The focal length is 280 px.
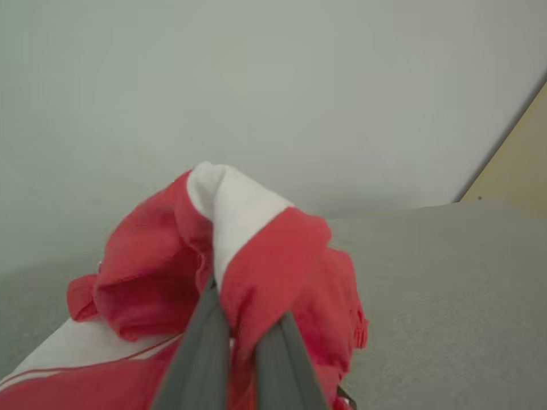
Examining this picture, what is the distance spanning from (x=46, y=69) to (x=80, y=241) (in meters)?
0.277

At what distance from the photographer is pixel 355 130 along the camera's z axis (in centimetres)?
59.2

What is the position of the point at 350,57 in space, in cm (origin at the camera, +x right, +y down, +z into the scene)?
(12.6, -24.6, 49.1)

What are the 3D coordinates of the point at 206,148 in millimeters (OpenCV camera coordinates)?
(-115, -96, 466)

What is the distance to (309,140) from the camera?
0.553 metres

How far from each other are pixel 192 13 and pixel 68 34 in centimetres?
15.1

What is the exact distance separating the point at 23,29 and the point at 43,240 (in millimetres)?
312

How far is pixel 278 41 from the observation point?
422mm

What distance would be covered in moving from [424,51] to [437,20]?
5.1 cm

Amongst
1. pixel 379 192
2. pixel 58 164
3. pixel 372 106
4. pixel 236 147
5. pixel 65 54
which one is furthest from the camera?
pixel 379 192

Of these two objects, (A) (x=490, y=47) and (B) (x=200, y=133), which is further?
(A) (x=490, y=47)

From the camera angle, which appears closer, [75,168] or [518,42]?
[75,168]

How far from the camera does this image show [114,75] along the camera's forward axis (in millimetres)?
350

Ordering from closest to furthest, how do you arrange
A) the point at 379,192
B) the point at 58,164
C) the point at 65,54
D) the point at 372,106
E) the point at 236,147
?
the point at 65,54
the point at 58,164
the point at 236,147
the point at 372,106
the point at 379,192

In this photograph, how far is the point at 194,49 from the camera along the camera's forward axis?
378 mm

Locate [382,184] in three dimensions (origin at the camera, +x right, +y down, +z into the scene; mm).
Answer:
(274, -50, 740)

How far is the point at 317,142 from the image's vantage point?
0.563 meters

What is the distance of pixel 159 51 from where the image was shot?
1.179 ft

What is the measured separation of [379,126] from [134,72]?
1.566ft

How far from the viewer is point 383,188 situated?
2.462 ft

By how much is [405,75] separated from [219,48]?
37.1cm

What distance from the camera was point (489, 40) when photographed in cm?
61.3

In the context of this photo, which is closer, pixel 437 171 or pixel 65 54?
pixel 65 54
